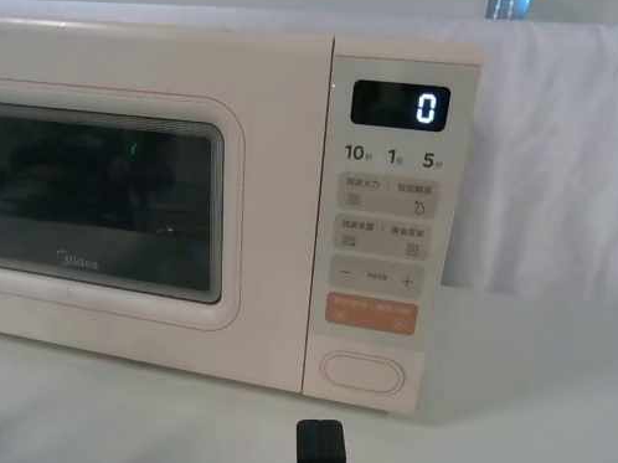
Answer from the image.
The button located at (354,371) — how long is it? (Unit: inches)

2.2 inches

